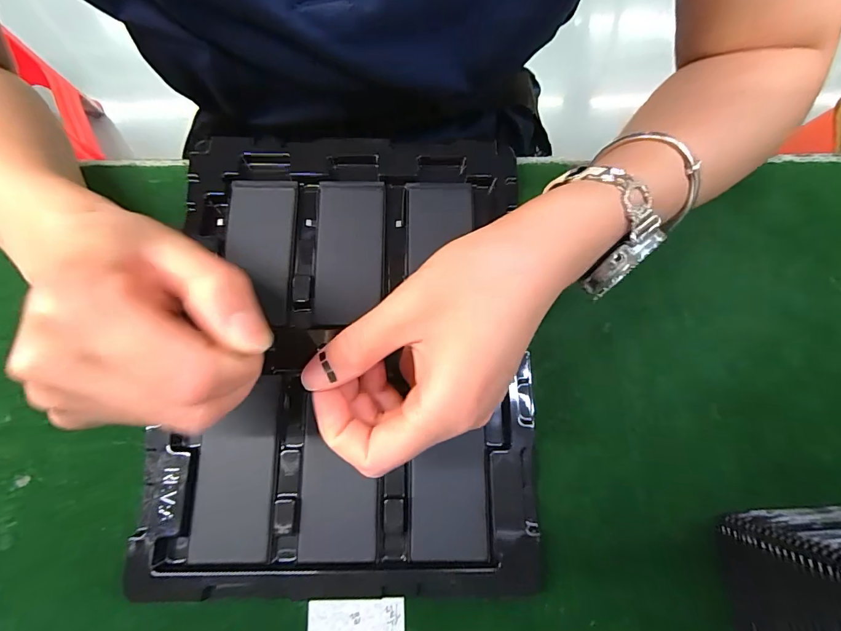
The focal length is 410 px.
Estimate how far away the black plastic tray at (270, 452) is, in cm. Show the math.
Edge pixels: (331, 139), (331, 600)
Real span ~ 27.7 cm
Apparent span = 600 - 139 = 461 px
Distance = focal length * real span / apparent span = 410 * 27.7 / 461 = 24.6 cm
